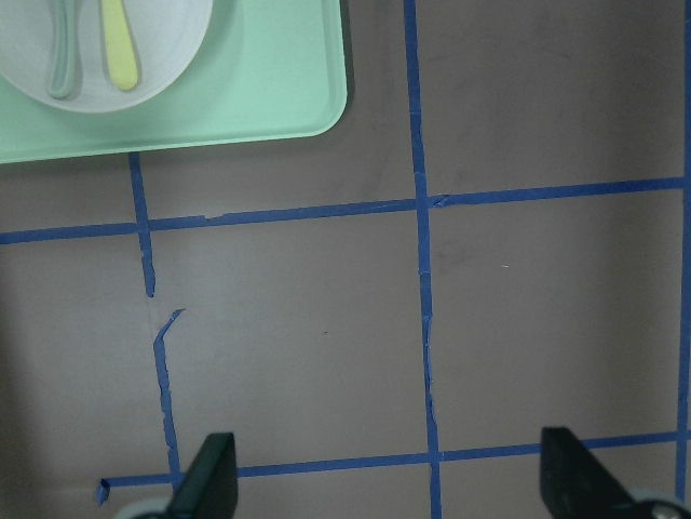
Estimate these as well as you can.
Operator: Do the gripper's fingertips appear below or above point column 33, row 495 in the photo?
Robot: above
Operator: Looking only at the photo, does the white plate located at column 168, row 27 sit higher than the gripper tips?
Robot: yes
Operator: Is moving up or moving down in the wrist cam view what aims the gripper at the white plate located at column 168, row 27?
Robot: up
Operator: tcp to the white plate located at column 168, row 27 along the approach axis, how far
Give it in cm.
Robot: 26.9
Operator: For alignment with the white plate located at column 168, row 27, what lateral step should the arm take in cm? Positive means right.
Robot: -16.0
